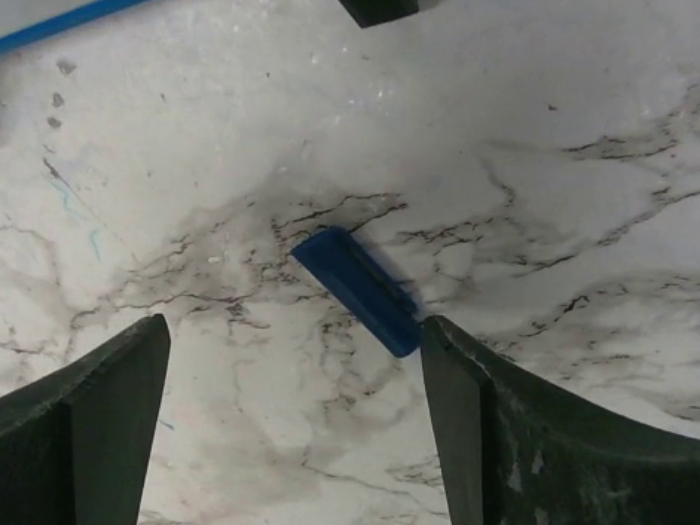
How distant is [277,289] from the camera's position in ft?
0.574

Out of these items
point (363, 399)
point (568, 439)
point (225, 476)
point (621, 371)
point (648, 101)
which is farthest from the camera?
point (225, 476)

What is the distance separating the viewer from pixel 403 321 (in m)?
0.163

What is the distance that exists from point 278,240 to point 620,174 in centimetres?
8.8

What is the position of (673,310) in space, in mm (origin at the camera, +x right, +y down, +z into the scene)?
(78, 11, 145)

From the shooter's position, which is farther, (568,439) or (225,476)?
(225,476)

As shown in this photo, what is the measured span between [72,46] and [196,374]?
112 millimetres

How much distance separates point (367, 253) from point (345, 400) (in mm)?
55

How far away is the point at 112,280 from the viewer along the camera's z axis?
192 mm

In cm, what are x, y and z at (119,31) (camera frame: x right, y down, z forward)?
(-6.1, -6.1, 14.8)

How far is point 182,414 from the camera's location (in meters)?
0.215

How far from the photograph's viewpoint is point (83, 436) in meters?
0.094

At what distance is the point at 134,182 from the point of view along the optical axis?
0.170 m

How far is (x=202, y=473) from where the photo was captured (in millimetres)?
229

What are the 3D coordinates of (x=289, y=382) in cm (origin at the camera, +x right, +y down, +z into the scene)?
(-2.0, 4.0, 19.2)

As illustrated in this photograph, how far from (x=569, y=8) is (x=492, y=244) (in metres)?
0.056

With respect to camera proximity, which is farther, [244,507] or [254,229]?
[244,507]

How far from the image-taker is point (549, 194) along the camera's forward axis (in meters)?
0.139

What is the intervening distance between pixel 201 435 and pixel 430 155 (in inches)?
5.53

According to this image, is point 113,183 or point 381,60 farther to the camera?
point 113,183

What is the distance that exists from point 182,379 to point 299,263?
7.2cm

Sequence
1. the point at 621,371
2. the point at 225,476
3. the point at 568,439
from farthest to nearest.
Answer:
the point at 225,476 > the point at 621,371 > the point at 568,439

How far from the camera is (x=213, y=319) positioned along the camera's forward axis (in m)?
0.188
